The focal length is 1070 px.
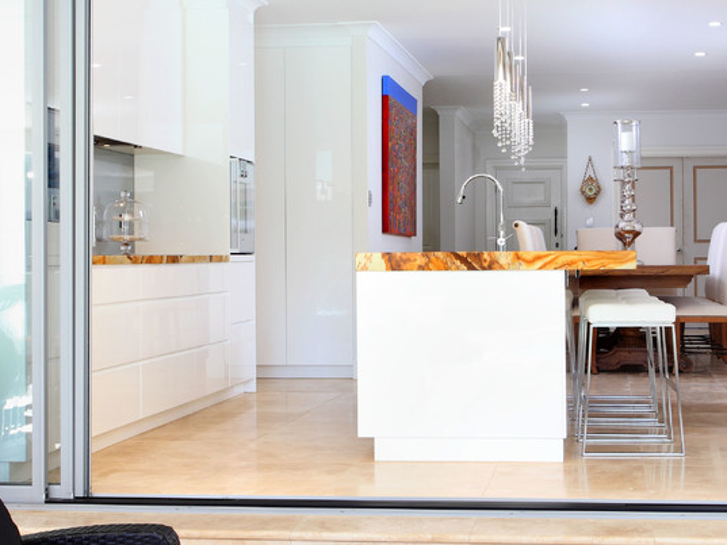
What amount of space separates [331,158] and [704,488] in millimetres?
4298

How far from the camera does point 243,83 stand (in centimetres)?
646

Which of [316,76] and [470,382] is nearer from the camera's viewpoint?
[470,382]

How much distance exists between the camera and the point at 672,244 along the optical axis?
900 centimetres

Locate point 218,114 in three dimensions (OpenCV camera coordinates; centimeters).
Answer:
(-83, -91, 624)

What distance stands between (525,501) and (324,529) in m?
0.70

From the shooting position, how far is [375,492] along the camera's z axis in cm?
365

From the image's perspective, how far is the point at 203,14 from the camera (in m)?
6.25

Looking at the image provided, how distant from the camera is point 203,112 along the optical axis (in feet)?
20.5

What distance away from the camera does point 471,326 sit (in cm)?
428

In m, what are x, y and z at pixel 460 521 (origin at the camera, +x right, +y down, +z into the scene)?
(0.30, 0.77, 3.30)

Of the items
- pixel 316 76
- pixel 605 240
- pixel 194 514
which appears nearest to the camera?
pixel 194 514

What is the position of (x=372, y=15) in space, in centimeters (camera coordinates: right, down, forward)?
(6, -168, 699)

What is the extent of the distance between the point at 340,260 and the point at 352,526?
165 inches

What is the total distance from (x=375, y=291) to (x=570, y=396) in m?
2.18

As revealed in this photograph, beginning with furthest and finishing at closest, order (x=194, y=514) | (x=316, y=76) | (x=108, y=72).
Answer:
(x=316, y=76)
(x=108, y=72)
(x=194, y=514)

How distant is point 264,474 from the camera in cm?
406

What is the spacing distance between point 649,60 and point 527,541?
20.7ft

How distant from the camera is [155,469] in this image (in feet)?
13.9

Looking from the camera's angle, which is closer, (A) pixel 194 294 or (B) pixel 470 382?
(B) pixel 470 382

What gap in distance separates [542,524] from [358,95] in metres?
4.56

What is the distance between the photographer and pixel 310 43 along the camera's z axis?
291 inches

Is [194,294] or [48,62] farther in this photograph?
[194,294]
